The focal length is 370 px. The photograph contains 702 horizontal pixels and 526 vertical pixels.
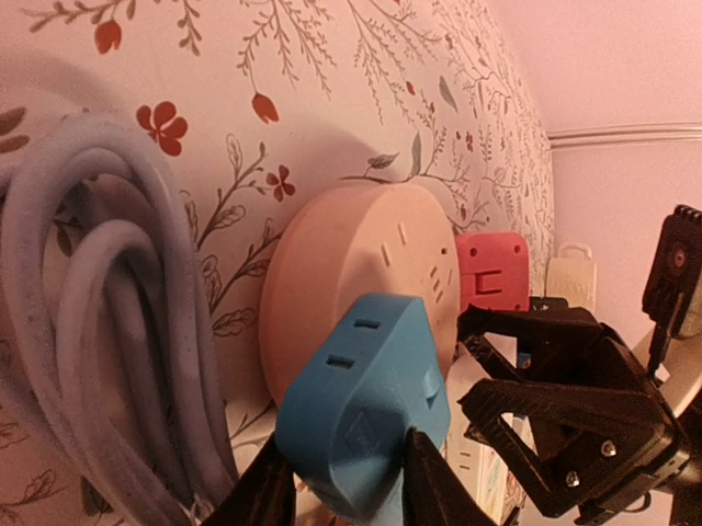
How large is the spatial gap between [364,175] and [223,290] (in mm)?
84

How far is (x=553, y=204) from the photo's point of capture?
0.652m

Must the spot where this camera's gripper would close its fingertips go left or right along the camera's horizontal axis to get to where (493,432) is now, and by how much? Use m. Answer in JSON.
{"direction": "right", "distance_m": 0.055}

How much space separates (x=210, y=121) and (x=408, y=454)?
4.21 inches

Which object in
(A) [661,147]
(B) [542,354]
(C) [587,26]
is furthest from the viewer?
(A) [661,147]

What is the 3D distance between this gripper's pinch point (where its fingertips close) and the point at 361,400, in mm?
30

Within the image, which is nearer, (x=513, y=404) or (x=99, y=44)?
(x=99, y=44)

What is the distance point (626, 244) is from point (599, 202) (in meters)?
0.107

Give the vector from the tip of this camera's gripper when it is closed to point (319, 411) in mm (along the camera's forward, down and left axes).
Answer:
(-25, -22, 6)

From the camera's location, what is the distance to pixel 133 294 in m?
0.079

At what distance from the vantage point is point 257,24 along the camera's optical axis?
4.37 inches

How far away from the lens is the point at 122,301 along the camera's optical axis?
77 mm

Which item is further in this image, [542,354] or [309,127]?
[542,354]

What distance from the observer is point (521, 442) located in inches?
5.03

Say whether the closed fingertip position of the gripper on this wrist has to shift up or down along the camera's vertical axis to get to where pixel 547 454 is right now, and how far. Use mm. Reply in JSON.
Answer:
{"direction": "down", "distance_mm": 47}

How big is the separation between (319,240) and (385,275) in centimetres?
2.4

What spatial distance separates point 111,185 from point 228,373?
0.209 ft

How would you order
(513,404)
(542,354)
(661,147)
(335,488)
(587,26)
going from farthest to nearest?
(661,147) > (587,26) > (542,354) > (513,404) > (335,488)

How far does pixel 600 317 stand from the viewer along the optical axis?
623 mm

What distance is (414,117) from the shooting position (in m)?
0.197

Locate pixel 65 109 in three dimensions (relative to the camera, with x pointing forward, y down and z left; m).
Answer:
(0.067, -0.036, 0.068)

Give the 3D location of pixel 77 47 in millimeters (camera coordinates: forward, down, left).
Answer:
(66, -53, 68)

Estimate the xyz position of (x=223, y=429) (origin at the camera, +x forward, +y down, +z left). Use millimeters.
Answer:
(84, 43, 31)

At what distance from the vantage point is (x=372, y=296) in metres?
0.095

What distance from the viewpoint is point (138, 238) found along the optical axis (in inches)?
2.87

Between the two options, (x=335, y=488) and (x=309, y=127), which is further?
(x=309, y=127)

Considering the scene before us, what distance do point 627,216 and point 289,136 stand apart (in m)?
0.762
